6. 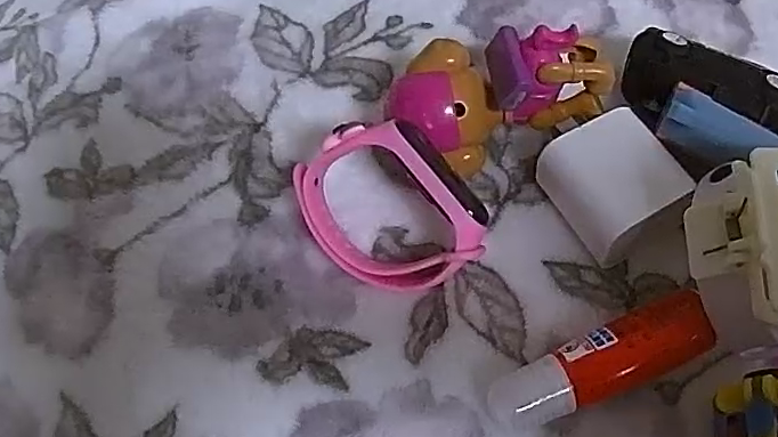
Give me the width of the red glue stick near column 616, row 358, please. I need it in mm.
21 millimeters
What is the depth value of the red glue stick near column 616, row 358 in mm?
203 millimeters
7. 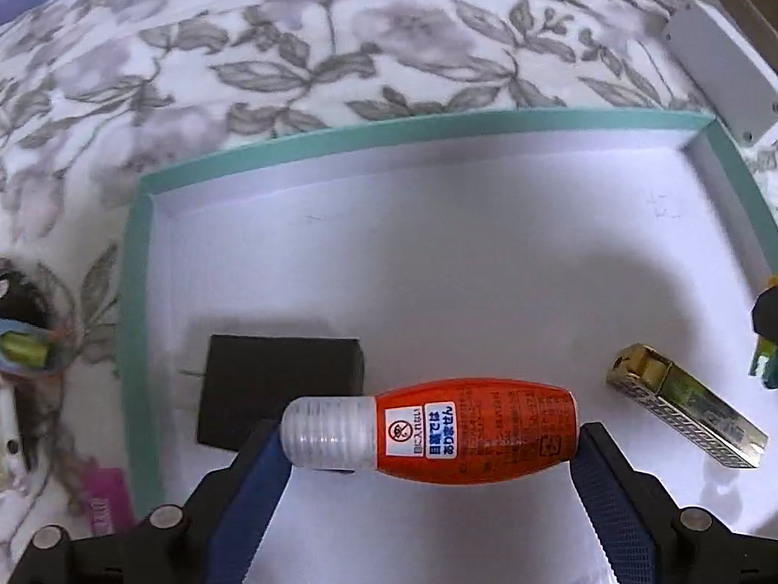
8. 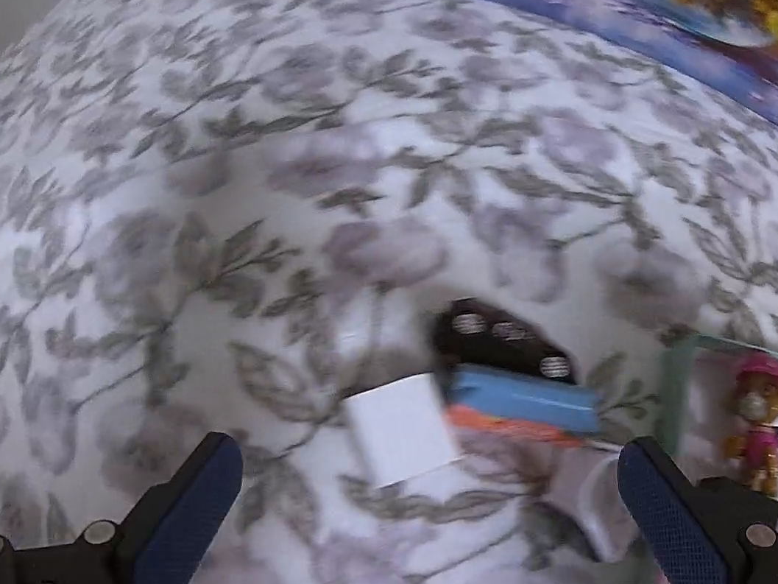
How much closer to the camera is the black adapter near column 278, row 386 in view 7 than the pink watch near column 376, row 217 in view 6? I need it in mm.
123 millimeters
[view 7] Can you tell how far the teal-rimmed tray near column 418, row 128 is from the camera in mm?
178 millimeters
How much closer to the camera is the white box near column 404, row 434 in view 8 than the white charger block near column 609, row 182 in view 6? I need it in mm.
35 millimeters
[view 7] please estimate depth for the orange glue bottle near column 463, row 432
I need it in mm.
105 millimeters
